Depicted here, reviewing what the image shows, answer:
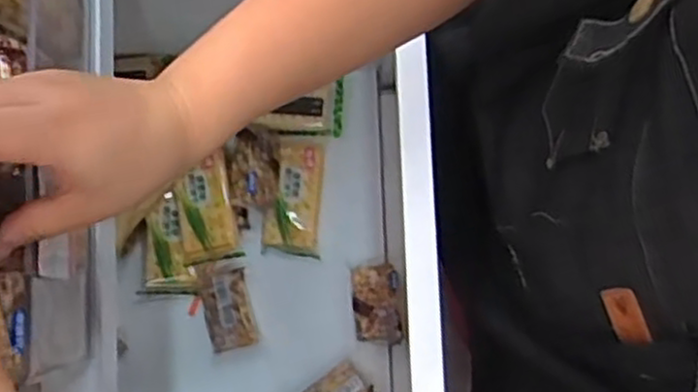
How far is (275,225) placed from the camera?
756 millimetres

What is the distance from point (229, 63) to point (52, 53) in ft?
0.484

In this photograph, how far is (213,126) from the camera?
0.362 metres

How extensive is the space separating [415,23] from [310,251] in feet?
1.368

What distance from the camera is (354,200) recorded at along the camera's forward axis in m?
0.983

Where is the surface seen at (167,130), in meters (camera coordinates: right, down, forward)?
(-0.085, -0.031, 0.346)

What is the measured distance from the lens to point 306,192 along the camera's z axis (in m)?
0.765

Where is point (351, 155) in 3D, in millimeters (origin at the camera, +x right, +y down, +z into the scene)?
(3, -54, 987)

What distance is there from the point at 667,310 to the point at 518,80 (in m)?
0.188

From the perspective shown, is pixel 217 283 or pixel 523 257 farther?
pixel 217 283

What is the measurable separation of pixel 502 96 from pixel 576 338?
0.549ft

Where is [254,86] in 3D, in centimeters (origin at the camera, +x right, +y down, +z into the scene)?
(-4.7, -5.4, 36.6)

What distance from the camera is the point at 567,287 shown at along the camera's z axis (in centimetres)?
45.6

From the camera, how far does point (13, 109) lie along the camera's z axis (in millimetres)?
306

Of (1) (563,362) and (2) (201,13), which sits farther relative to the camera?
(2) (201,13)

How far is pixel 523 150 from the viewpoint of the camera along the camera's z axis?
0.496m

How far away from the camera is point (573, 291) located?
1.480 feet

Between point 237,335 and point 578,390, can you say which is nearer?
point 578,390

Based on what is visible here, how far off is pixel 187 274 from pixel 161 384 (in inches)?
4.55

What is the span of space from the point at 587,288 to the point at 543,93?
13.1 centimetres

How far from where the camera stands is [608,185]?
1.350 feet

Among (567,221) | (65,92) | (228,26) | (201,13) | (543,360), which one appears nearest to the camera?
(65,92)

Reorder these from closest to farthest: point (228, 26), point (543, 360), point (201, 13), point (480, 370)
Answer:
point (228, 26) < point (543, 360) < point (480, 370) < point (201, 13)
